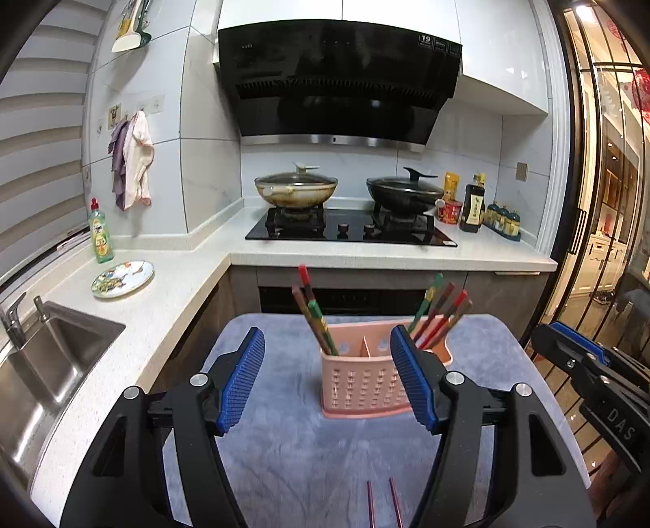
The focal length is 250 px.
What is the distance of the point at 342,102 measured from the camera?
2.987ft

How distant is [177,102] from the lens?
52.5 cm

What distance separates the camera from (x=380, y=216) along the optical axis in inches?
41.48

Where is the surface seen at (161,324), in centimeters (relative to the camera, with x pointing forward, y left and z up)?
(40.4, 32.3, -12.0)

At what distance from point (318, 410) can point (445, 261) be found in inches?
24.01

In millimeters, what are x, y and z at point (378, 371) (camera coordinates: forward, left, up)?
(283, -64, -133)

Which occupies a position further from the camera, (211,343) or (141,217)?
(141,217)

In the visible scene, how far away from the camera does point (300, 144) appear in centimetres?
112.8

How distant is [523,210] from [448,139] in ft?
1.81

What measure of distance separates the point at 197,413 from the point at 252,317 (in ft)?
1.74

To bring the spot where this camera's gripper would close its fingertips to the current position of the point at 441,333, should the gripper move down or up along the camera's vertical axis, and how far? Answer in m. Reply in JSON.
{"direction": "down", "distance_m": 0.049}

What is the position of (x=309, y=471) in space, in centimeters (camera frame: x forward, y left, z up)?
(24.9, 2.2, -27.9)

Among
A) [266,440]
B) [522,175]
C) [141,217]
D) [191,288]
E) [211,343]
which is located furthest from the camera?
[522,175]

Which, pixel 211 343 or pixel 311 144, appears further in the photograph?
pixel 311 144

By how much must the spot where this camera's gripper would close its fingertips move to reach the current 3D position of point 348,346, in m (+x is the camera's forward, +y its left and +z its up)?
(0.210, -0.033, -0.083)

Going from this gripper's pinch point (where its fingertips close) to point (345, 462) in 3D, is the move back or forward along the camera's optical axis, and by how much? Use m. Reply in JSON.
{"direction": "forward", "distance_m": 0.131}

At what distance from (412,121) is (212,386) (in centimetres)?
120.1

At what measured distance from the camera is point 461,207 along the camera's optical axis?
108.3 cm

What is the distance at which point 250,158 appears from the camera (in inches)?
45.31

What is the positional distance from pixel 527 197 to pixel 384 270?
0.93 m

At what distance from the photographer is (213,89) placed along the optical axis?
700 mm

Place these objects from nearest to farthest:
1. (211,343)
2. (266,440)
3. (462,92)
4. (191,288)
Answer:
(266,440)
(191,288)
(211,343)
(462,92)

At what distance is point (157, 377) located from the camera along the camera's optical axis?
0.35m

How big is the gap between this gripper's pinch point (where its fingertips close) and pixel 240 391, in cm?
6.0

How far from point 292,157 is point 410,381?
4.035ft

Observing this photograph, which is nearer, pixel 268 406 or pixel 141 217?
pixel 268 406

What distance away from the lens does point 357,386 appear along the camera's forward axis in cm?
29.8
